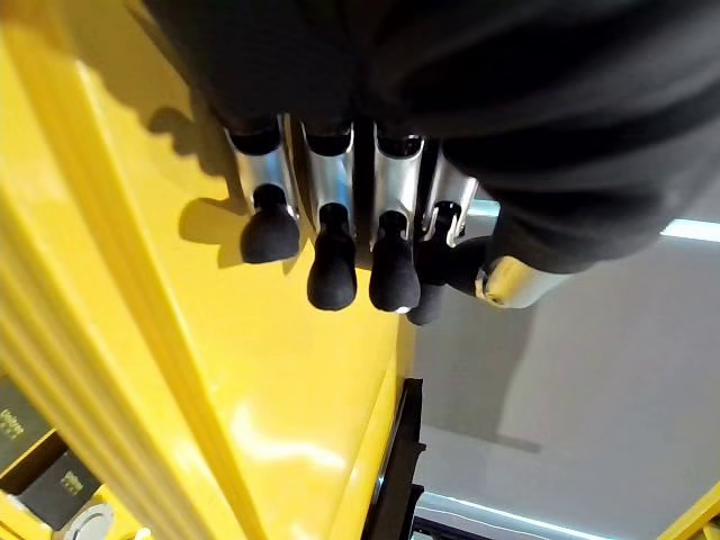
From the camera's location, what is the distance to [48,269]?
0.234ft

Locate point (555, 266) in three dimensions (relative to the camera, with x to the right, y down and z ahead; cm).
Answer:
(4.7, -0.6, 8.8)

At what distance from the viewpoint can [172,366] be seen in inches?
4.09

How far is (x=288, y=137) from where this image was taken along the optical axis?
113 mm

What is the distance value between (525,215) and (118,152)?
3.41 inches

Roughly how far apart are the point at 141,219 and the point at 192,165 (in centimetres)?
2.1

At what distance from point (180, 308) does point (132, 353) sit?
16mm

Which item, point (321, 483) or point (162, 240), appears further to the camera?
point (321, 483)

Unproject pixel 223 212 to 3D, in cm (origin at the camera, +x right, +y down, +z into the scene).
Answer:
(-4.4, -2.4, 10.7)

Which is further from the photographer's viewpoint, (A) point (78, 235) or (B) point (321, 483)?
(B) point (321, 483)

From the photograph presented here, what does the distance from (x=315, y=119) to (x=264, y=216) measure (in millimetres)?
32

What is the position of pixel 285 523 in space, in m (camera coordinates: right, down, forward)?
(-0.045, 0.127, 0.193)

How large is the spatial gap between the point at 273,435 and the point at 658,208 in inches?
6.26

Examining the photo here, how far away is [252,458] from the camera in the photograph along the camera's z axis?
0.147 m

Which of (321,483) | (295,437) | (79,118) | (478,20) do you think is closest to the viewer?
(478,20)

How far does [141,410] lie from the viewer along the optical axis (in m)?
0.098

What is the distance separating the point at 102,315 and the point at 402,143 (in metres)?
0.088

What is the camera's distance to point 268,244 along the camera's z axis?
104 mm

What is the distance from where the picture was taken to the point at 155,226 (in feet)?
0.288

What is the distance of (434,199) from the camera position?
11.5cm

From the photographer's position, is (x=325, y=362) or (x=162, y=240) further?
(x=325, y=362)

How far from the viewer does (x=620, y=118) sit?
0.173ft

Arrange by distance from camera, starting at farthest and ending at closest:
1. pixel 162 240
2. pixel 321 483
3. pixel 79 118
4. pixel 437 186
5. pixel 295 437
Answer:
pixel 321 483, pixel 295 437, pixel 437 186, pixel 162 240, pixel 79 118
